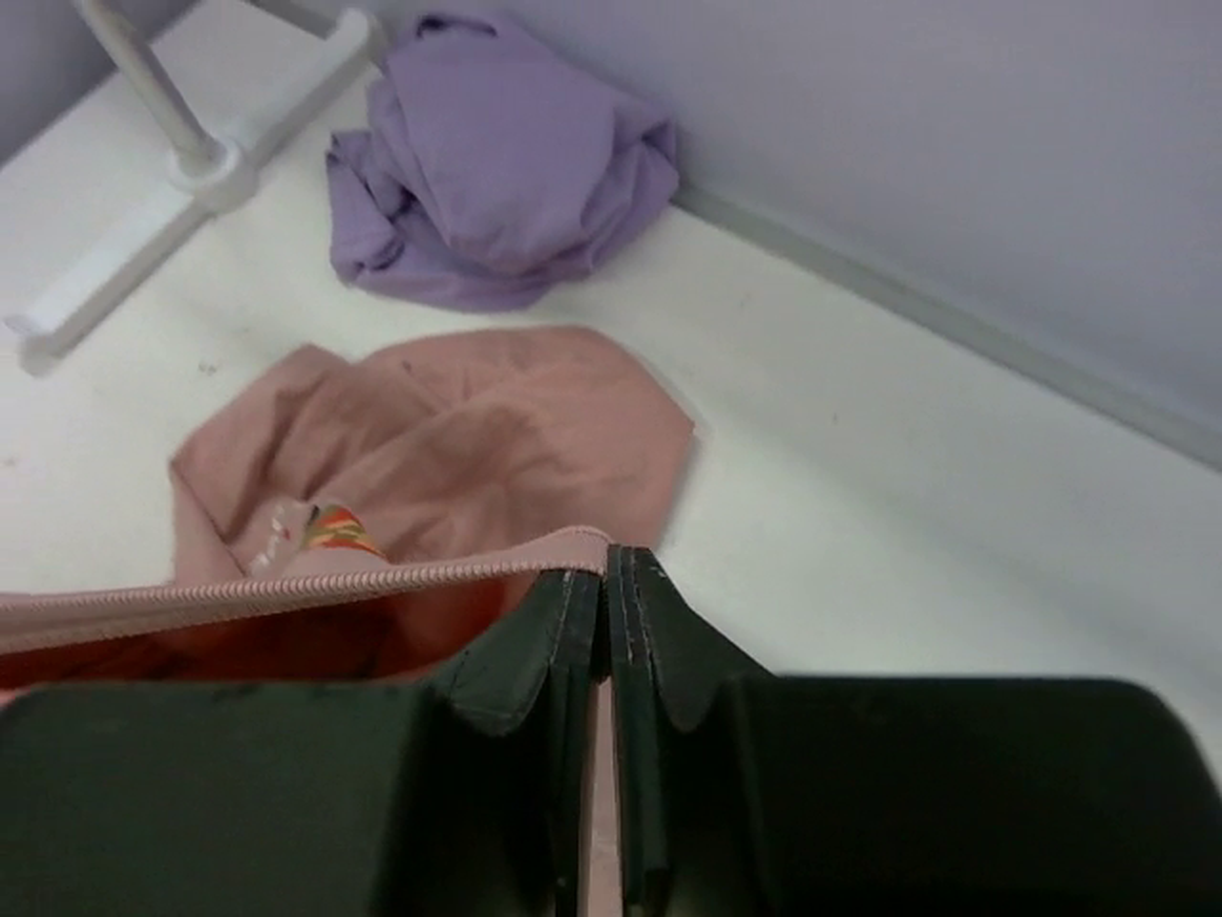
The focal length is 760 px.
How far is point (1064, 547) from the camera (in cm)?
43.2
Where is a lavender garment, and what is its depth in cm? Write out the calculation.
Location: (503, 170)
Endpoints: (421, 301), (564, 62)
Size in pixels = sqrt((564 - 421)^2 + (301 - 62)^2) = 279 px
Actual size: about 18.2 cm
Distance from the camera = focal length * actual size / size in pixels = 760 * 18.2 / 279 = 49.6 cm
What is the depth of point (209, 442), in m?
0.46
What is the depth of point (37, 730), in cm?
3.2
